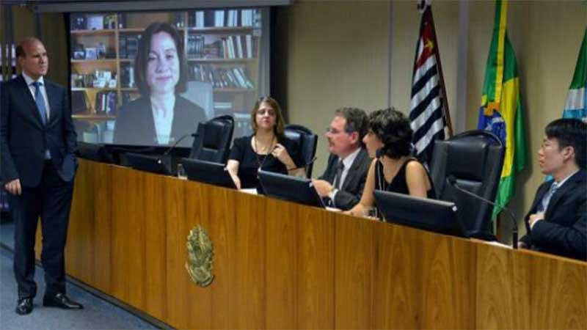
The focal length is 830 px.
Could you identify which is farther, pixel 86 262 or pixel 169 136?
pixel 169 136

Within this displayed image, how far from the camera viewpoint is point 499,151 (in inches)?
138

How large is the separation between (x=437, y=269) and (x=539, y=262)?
391mm

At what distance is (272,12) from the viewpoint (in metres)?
6.64

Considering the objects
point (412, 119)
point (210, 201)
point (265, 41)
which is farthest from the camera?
point (265, 41)

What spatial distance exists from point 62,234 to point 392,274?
2.50 meters

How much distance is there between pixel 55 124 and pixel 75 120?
124 inches

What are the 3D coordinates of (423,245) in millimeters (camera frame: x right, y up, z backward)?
(384, -238, -2449)

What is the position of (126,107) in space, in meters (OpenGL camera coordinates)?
(-1.46, 0.50, -7.23)

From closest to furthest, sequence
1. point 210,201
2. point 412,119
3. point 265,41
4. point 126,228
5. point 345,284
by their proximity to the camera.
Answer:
point 345,284, point 210,201, point 126,228, point 412,119, point 265,41

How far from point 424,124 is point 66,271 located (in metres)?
2.44

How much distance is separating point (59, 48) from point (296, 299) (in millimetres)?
5643

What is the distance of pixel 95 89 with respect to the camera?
7.38 meters

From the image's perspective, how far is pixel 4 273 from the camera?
5426mm

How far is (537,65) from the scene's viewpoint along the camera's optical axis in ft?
16.1

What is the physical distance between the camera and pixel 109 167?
174 inches

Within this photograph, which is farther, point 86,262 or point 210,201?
point 86,262

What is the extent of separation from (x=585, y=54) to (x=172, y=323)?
8.49 feet

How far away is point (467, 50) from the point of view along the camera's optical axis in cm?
537

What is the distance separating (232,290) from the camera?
11.3ft

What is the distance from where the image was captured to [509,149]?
4945 mm

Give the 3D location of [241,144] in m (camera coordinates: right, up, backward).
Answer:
(-0.30, 0.12, -4.76)

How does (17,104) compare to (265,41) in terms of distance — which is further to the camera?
(265,41)
